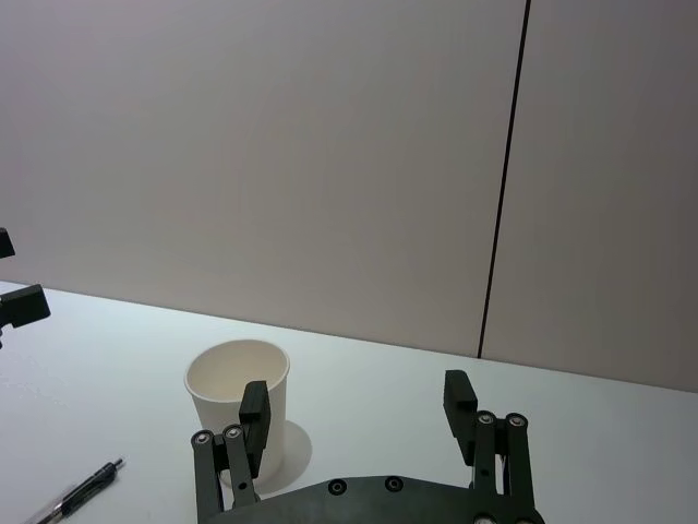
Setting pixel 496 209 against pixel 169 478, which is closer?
pixel 169 478

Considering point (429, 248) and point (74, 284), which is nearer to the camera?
point (429, 248)

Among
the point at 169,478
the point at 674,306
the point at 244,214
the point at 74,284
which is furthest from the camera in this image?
the point at 74,284

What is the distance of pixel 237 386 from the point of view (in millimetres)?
444

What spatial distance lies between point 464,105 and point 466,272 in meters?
0.219

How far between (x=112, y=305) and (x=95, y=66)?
14.71 inches

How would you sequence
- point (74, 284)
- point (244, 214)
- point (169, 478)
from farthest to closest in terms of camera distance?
point (74, 284) → point (244, 214) → point (169, 478)

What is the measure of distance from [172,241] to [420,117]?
0.441 meters

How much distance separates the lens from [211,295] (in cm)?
72.3

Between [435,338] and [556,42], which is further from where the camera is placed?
[435,338]

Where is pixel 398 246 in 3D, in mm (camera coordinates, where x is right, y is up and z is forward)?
(67, 22, 606)

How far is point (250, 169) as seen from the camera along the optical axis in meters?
0.624

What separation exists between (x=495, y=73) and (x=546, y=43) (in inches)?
2.37

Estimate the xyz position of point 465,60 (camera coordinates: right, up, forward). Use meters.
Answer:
(0.135, 0.238, 0.503)

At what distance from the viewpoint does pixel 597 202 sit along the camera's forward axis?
20.38 inches

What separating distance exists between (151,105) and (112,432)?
1.469 feet

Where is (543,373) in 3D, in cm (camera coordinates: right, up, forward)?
(27.0, -15.7, 59.9)

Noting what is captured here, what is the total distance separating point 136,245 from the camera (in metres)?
0.726

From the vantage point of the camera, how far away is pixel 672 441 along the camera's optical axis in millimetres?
496

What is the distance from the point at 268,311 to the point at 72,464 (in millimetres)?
330

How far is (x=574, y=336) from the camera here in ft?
1.915

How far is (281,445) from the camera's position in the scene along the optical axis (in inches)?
17.77

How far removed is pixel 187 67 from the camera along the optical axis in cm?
59.2
